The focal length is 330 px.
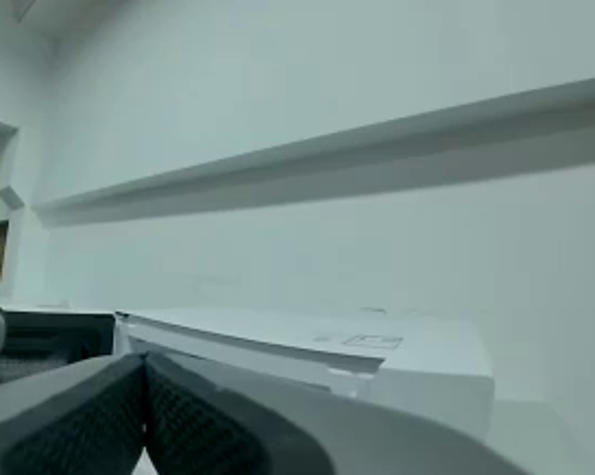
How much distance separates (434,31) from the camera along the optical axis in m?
0.853

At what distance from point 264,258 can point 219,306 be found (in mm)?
258

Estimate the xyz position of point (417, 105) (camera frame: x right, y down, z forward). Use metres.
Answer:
(0.324, -0.322, 0.869)

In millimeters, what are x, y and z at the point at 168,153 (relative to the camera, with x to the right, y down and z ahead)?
(-498, -340, 1235)

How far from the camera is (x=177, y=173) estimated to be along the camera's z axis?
1.244m

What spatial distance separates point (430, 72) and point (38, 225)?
7.841ft

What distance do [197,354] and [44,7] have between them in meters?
2.836

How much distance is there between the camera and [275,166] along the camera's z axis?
1.186 metres

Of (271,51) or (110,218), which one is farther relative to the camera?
(110,218)

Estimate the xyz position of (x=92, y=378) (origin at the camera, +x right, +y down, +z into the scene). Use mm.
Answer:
(-55, 43, 80)

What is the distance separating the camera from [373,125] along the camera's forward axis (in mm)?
923

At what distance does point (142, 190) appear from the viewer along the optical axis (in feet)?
4.772

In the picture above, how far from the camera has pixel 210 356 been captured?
338 mm

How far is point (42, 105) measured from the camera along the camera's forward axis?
6.252 ft

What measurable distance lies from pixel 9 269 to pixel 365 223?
7.573 ft

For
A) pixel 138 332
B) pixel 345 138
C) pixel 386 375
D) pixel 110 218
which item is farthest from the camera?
pixel 110 218

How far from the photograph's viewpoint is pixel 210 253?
1.261 meters

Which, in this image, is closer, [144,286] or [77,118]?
[144,286]

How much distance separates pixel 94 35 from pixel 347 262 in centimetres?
209.1

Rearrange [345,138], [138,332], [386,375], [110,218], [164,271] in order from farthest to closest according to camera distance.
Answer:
[110,218] → [164,271] → [345,138] → [138,332] → [386,375]

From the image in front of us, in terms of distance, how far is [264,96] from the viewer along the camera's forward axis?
1.063 meters

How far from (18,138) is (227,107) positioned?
6.130 feet

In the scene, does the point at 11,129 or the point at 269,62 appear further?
the point at 11,129
